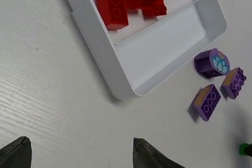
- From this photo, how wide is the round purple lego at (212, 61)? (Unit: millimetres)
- Maybe 62 mm.
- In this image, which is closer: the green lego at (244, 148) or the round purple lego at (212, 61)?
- The round purple lego is nearer the lens.
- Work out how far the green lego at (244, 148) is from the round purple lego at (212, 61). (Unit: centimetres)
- Around 20.7 cm.
